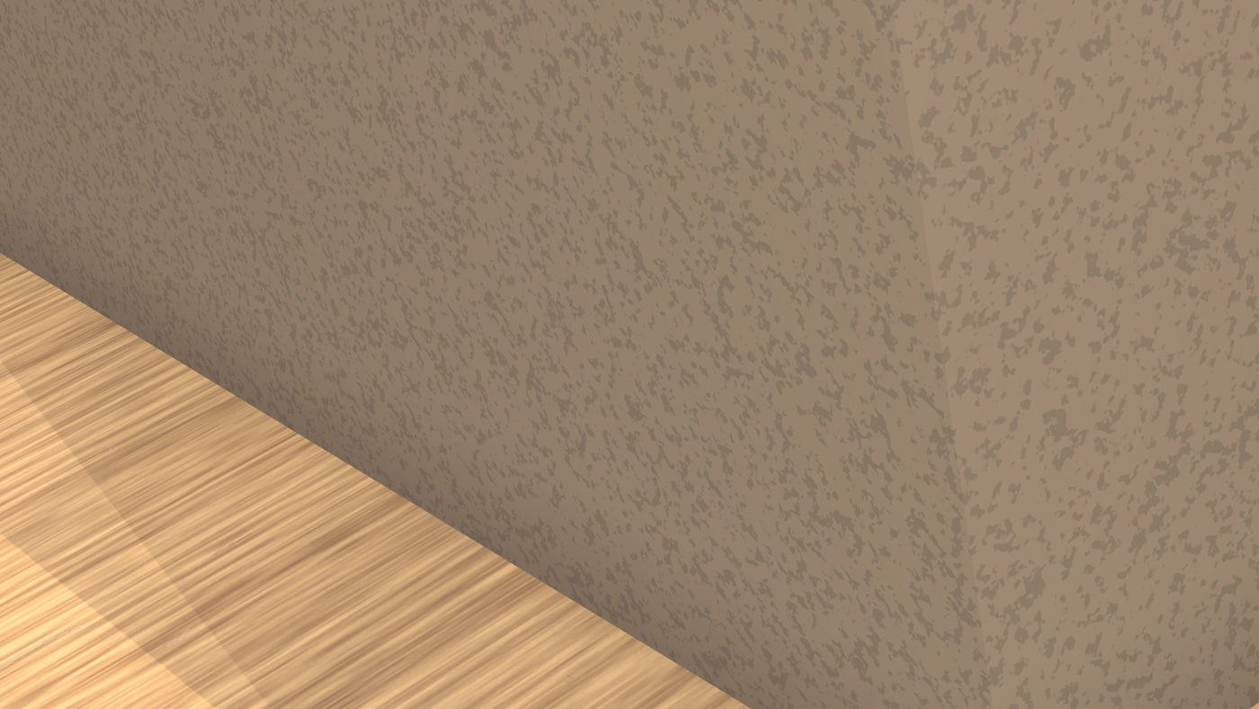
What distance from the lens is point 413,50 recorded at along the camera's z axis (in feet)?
1.755

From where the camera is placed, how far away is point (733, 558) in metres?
0.513

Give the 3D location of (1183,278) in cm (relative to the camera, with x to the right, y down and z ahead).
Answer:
(9.8, -1.3, 45.7)

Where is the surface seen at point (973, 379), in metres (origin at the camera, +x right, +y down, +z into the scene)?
(0.057, 0.004, 0.432)

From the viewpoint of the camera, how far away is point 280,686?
1.894 ft

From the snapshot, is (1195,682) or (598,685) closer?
(1195,682)

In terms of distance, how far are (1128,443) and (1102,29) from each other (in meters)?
0.078

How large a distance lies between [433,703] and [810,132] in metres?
0.187

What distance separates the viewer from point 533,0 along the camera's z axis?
0.486 metres

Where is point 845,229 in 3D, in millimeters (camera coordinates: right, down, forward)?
(36, -21, 434)

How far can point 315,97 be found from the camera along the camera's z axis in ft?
1.915

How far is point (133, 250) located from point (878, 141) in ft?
1.169

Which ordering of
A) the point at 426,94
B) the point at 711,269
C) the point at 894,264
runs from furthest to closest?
the point at 426,94, the point at 711,269, the point at 894,264

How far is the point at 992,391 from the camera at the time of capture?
1.429ft

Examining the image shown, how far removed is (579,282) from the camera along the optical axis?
0.518 meters

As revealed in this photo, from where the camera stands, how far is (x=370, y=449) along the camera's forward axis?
644mm

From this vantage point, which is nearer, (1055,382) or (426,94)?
(1055,382)

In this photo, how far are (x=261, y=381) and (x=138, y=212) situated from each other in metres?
0.063

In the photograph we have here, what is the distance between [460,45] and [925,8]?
0.140m

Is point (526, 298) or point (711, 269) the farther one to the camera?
point (526, 298)

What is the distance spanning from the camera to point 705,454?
1.657 feet

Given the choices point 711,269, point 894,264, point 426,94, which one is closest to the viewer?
point 894,264
